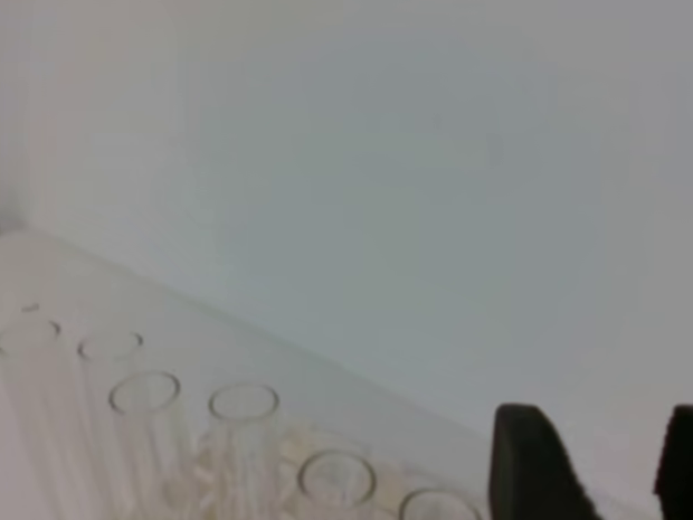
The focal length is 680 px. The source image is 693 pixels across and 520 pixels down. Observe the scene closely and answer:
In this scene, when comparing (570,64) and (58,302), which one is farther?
(58,302)

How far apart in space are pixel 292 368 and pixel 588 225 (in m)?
0.22

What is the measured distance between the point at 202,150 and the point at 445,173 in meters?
0.19

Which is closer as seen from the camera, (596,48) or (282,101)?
(596,48)

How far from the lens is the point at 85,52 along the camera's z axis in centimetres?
51.4

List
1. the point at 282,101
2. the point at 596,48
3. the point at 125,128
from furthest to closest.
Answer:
the point at 125,128, the point at 282,101, the point at 596,48

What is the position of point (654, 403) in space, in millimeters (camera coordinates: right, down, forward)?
(142, 66, 318)

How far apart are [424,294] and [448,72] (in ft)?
0.40

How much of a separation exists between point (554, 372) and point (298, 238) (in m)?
0.18

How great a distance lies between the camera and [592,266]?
1.031 feet

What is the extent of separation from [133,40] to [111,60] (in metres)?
0.03

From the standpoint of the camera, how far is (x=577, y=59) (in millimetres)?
288

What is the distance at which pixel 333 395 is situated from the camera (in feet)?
1.40

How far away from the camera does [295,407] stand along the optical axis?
16.21 inches

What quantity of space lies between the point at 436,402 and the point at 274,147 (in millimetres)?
184

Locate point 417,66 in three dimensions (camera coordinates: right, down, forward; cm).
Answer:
(3.5, -9.5, 33.8)

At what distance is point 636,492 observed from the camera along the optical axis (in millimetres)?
340

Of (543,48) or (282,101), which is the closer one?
(543,48)

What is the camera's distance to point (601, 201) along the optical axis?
0.30m

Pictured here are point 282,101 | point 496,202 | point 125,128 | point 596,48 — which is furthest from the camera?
point 125,128

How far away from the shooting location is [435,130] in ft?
1.13

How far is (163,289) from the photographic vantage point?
1.799 ft

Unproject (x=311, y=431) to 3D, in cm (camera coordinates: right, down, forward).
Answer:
(-2.0, 9.9, 39.3)
